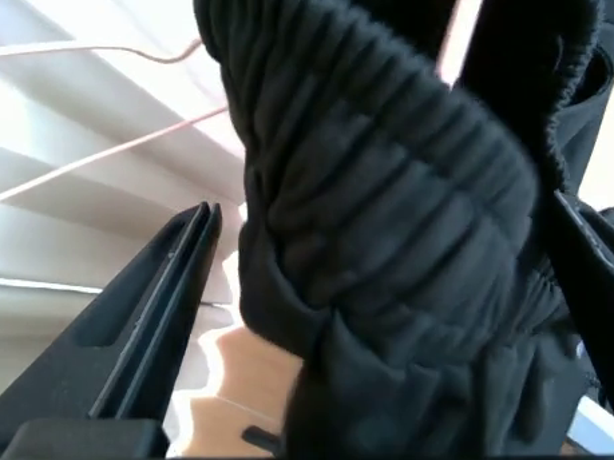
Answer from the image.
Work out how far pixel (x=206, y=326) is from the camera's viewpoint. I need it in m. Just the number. 1.325
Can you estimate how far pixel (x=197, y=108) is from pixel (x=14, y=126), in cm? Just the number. 38.4
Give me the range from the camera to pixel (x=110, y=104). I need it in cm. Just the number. 85.1
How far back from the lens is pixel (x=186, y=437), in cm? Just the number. 133.9
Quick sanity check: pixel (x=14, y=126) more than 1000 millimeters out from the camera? no
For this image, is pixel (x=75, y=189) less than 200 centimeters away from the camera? yes
